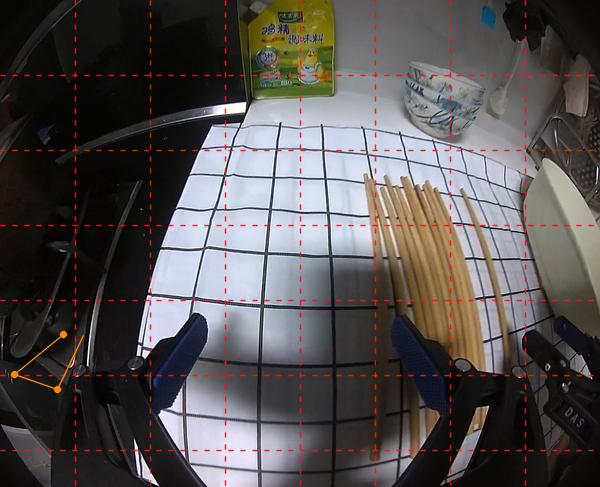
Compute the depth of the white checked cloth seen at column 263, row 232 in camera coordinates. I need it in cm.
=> 17.4cm
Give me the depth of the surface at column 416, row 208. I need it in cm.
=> 19.1cm
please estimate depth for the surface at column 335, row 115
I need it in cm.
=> 27.1cm
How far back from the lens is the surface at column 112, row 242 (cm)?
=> 17.0cm
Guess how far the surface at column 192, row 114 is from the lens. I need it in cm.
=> 26.7cm
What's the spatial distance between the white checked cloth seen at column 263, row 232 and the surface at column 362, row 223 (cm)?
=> 8.0cm
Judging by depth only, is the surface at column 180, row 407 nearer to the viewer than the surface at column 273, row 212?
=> yes
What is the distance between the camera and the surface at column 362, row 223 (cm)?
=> 18.3cm
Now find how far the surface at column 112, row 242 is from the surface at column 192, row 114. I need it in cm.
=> 21.7cm
